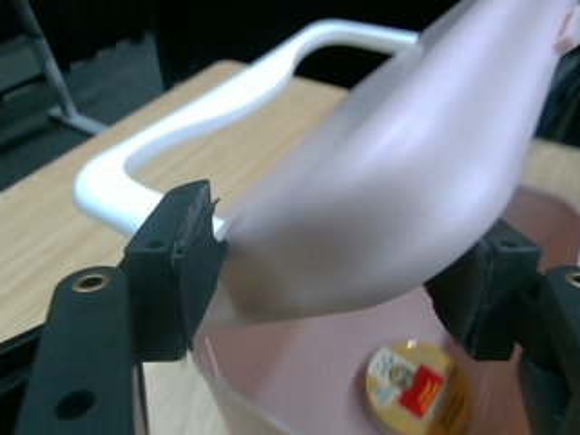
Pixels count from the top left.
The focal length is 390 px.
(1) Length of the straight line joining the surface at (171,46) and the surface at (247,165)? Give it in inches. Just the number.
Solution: 44.6
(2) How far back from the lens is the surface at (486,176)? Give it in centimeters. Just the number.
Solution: 8.0
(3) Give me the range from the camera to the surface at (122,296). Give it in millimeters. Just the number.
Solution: 67
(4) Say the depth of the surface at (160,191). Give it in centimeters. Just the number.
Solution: 46.0
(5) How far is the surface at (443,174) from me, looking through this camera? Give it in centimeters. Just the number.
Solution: 7.7
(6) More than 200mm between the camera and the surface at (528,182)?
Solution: yes
